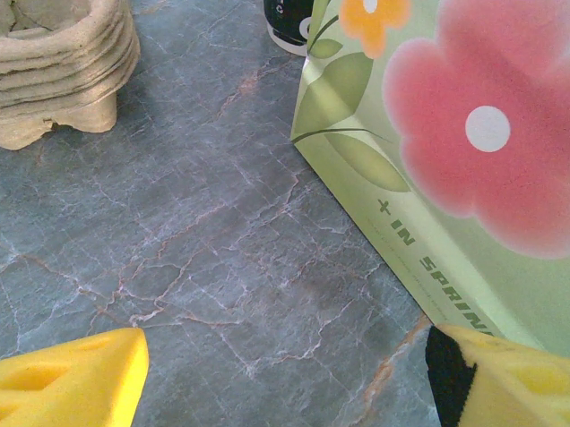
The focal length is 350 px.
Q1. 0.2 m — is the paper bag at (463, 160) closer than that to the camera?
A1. Yes.

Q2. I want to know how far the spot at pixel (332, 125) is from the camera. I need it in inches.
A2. 5.8 in.

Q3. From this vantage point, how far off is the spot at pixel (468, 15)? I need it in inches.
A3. 3.3 in.

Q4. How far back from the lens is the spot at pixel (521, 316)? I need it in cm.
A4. 10.6 cm.

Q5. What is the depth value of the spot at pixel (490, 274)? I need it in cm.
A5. 11.1 cm.

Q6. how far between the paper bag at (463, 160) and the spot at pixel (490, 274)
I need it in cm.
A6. 3.8 cm.

